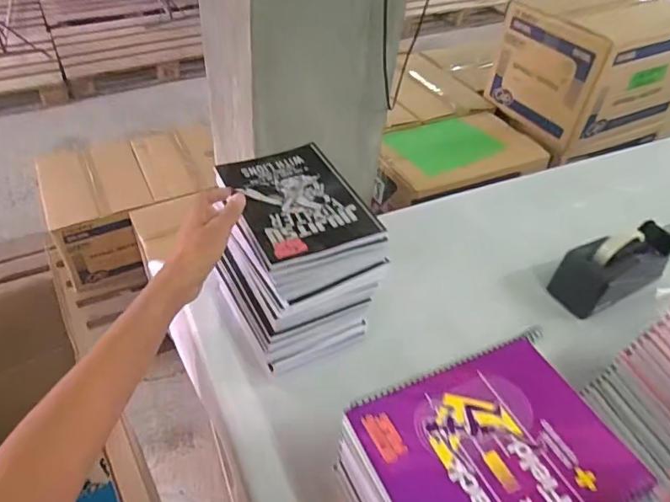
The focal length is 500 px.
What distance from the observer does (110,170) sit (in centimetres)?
151.2

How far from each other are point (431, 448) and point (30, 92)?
7.962 feet

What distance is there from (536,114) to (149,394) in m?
1.330

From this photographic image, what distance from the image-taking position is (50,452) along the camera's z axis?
0.306m

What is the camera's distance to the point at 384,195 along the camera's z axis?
4.064ft

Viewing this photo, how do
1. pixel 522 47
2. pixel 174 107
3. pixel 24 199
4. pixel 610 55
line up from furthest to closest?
pixel 174 107, pixel 24 199, pixel 522 47, pixel 610 55

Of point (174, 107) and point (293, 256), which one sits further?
point (174, 107)

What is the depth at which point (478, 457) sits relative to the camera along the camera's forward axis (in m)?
0.403

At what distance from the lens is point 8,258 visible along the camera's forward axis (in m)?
1.609

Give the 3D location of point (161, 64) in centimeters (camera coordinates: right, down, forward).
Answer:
(-87.6, -94.0, 243.8)

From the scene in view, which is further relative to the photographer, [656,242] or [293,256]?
[656,242]

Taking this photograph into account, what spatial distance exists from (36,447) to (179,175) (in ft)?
4.353

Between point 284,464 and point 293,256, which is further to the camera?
point 284,464

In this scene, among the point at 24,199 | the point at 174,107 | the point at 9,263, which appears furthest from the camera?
the point at 174,107

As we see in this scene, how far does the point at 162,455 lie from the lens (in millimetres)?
1328

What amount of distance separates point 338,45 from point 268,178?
0.948 ft

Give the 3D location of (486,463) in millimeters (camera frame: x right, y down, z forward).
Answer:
(118, 167, 400)

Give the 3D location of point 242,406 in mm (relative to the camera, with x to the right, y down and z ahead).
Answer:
(-123, 205, 648)

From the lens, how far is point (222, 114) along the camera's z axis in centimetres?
94.0

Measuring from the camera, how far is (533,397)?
1.465ft

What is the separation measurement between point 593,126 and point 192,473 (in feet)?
4.446

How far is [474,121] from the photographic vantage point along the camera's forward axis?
1328 millimetres

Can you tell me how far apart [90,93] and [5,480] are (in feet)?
7.773
